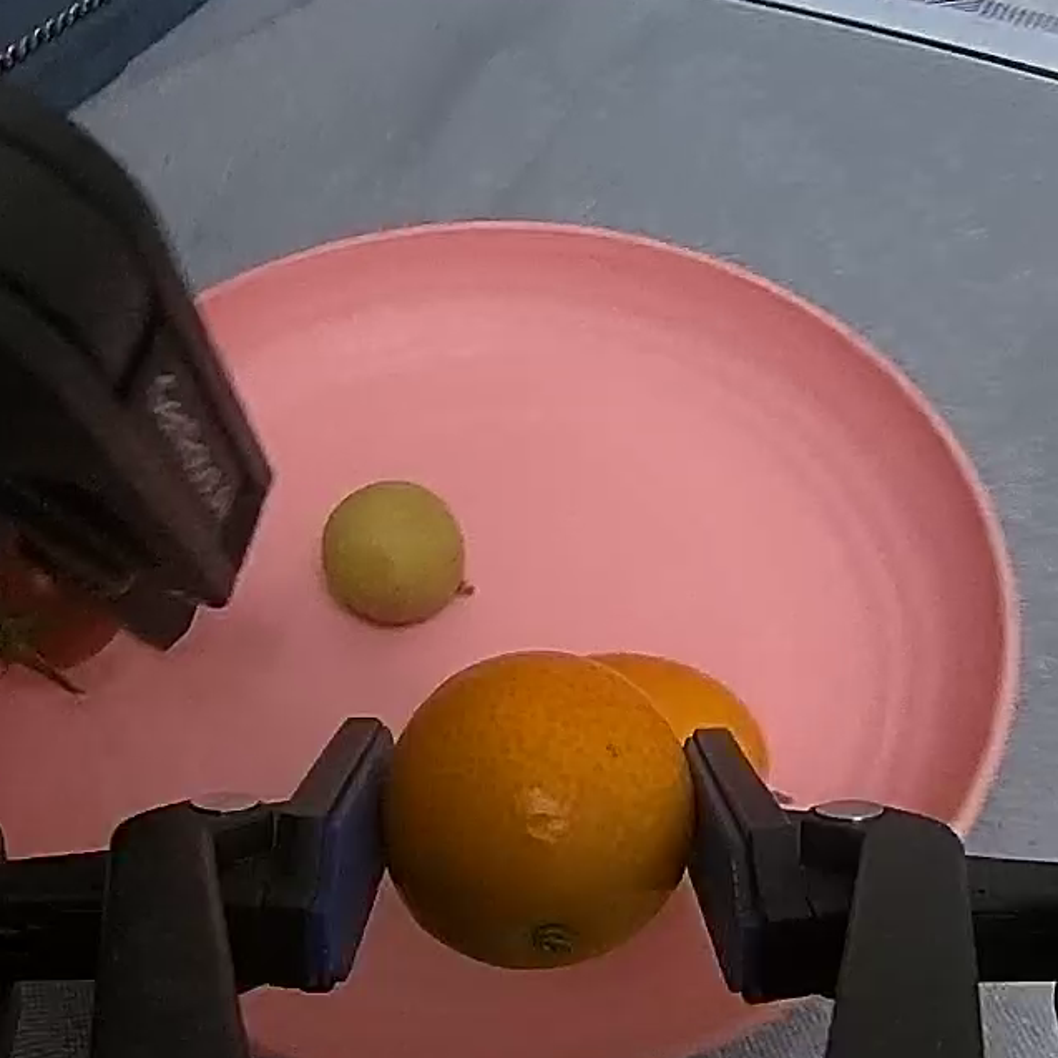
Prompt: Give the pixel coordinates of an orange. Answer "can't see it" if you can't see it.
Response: [535, 813]

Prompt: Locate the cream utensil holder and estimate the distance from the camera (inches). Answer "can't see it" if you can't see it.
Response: can't see it

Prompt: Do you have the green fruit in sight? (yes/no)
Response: yes

